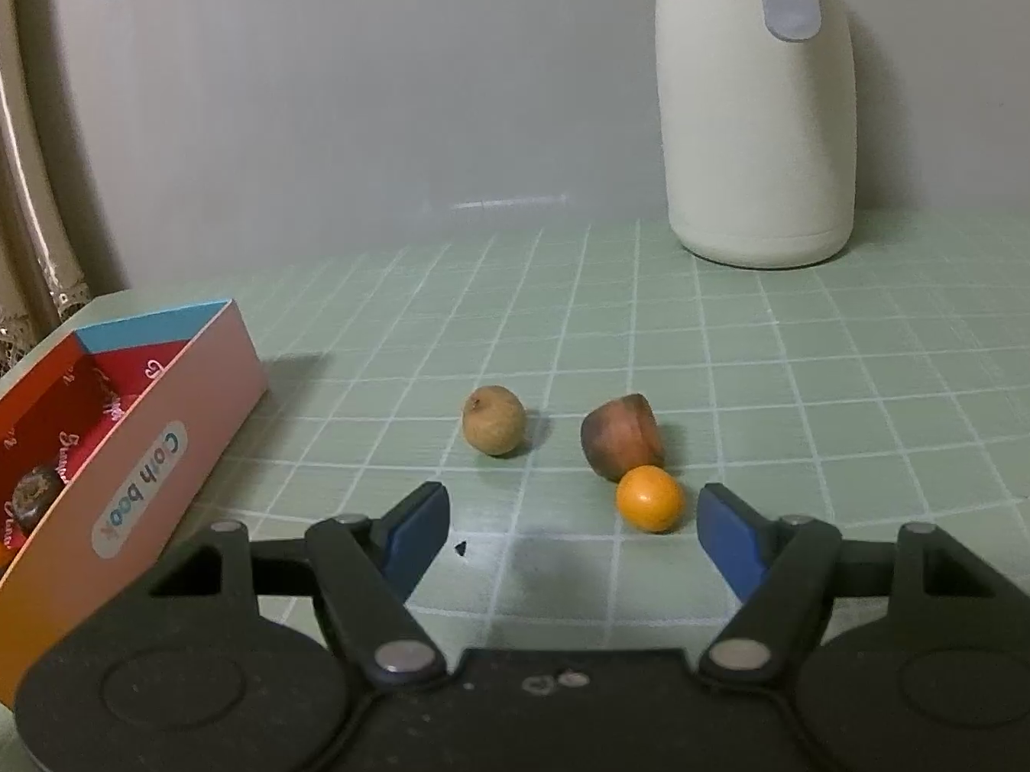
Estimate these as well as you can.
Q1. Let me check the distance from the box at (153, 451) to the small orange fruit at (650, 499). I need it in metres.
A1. 0.206 m

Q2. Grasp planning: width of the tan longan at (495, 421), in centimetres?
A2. 2.6 cm

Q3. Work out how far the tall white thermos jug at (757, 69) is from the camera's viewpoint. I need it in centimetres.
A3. 26.8 cm

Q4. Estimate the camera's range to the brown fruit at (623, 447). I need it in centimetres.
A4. 18.8 cm

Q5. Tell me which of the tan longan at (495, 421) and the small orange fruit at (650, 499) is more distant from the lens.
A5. The tan longan

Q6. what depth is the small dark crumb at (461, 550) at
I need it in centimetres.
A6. 18.7 cm

